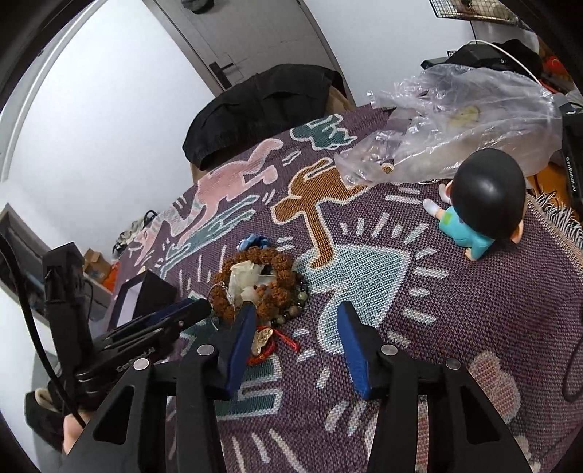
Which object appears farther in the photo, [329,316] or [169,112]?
[169,112]

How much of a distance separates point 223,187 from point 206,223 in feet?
0.296

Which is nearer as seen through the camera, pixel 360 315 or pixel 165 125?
pixel 360 315

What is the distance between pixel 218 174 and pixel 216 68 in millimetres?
1314

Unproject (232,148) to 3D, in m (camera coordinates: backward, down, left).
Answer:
(-0.584, -0.293, 0.180)

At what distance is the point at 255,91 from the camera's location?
1.699ft

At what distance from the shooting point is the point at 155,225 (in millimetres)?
487

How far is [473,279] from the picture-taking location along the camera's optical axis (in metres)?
0.137

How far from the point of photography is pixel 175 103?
118.1cm

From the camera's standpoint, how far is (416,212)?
0.662 ft

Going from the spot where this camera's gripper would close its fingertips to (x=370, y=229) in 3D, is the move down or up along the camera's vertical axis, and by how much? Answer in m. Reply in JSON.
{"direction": "up", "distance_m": 0.058}

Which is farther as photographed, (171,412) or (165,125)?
(165,125)

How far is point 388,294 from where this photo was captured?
17.0 centimetres

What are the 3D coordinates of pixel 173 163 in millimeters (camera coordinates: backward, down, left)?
(-1501, -688, 960)

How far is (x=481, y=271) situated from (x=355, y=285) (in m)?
0.113

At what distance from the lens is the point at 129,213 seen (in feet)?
5.410

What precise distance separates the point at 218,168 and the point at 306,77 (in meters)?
0.354

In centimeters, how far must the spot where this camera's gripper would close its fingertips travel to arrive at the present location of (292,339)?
7.1

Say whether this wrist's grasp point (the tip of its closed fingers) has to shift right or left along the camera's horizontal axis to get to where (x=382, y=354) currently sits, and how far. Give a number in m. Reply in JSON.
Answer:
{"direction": "right", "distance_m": 0.033}

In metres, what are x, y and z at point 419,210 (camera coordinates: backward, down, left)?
(-0.202, -0.041, -0.126)

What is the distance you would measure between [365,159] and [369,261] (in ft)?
0.431

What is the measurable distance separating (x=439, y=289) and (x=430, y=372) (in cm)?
10.7

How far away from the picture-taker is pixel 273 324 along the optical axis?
0.200 m

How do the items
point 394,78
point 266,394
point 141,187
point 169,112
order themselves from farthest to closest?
point 141,187 > point 169,112 > point 394,78 > point 266,394

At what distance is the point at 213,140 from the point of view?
0.549m

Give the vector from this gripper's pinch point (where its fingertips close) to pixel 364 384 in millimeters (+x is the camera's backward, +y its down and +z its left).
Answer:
(62, 11, -24)

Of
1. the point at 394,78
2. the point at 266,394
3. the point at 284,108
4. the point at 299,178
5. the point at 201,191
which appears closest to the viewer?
the point at 266,394
